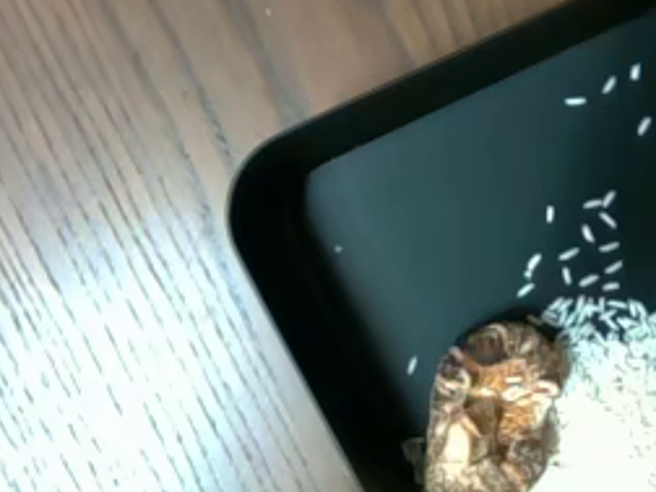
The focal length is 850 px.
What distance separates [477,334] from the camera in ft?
0.904

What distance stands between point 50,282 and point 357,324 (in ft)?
0.334

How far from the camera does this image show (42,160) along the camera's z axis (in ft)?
0.995

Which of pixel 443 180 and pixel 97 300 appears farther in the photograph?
pixel 97 300

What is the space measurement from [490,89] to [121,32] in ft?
0.396

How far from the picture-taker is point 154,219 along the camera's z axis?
0.987 ft

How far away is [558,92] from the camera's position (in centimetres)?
27.8

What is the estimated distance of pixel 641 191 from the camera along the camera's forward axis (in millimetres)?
277

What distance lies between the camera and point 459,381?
273 mm

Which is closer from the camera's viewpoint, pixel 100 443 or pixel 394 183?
pixel 394 183

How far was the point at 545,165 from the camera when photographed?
0.919ft

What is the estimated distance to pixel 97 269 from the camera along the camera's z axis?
0.304 meters

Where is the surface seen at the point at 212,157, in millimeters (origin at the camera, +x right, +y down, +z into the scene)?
(-36, -29, 297)

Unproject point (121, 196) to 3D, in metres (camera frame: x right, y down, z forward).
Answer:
(-0.065, -0.016, 0.301)

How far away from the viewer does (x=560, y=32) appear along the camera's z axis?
262mm

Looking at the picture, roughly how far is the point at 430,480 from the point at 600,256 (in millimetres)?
95

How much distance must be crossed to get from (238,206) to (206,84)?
56mm

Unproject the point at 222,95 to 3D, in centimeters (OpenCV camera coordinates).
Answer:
(-3.2, -4.9, 29.4)

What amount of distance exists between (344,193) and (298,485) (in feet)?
0.338

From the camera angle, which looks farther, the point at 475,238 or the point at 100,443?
the point at 100,443
